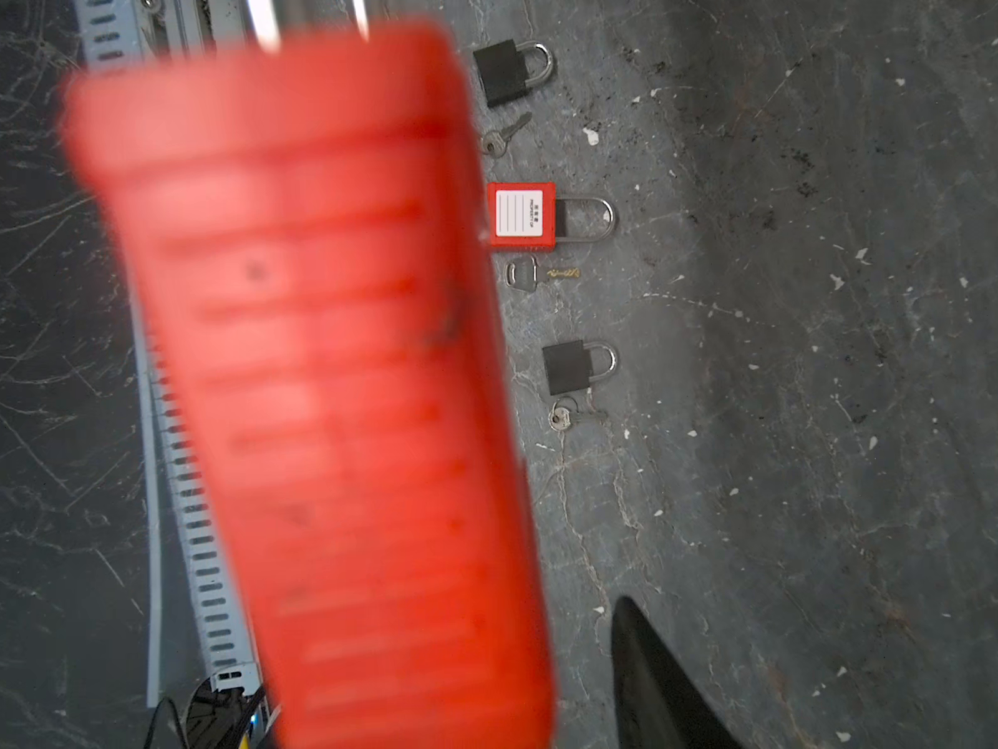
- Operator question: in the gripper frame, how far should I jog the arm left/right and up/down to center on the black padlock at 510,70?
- left 0.2 centimetres / up 13.0 centimetres
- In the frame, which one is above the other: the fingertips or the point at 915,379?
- the point at 915,379
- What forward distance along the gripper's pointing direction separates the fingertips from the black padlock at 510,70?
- 27.1 centimetres
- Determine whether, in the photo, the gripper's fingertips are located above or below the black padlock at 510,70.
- below
